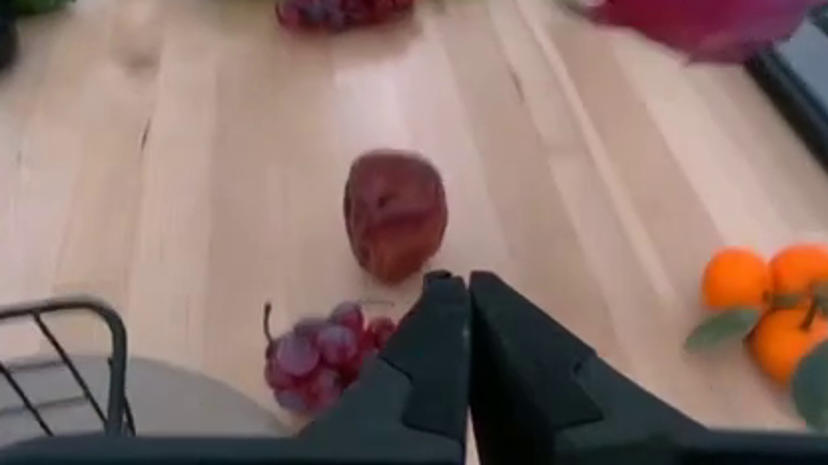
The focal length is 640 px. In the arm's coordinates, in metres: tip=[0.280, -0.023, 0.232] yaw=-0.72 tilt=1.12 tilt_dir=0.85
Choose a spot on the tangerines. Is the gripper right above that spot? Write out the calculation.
Tangerines: pixel (781, 316)
Going straight down, the gripper lands: below the picture
Error right in the picture ≈ 0.205 m
Error up in the picture ≈ 0.135 m
Picture right, in the arm's axes = (cos(yaw), sin(yaw)) = (cos(-0.72), sin(-0.72)) = (0.752, -0.659)
Picture up, in the arm's axes = (-sin(yaw), cos(yaw)) = (0.659, 0.752)
Move = error right × picture right + error up × picture up = 0.205 × (0.752, -0.659) + 0.135 × (0.659, 0.752) = (0.243, -0.034) m
Goal = tip + move = (0.280, -0.023) + (0.243, -0.034) = (0.523, -0.057) m
Length of the move = √(0.243² + (-0.034)²) = 0.245 m
Lined up (within 0.02 m)? 0.245 ≥ 0.02, so no
